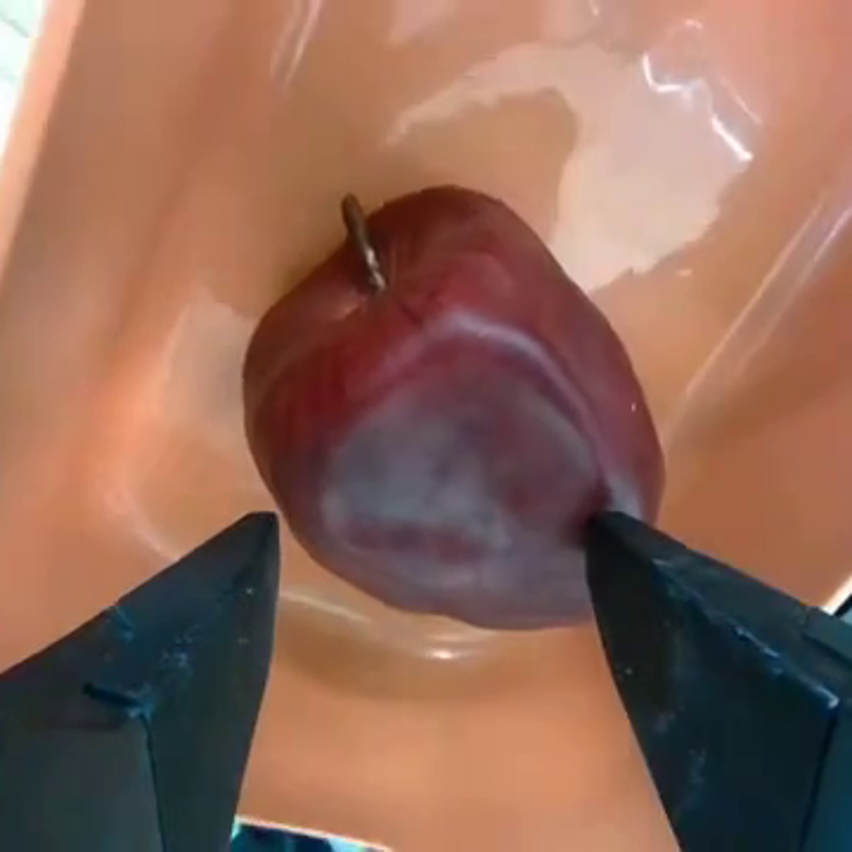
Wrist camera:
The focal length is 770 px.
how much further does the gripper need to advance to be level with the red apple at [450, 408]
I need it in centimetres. 0.7 cm
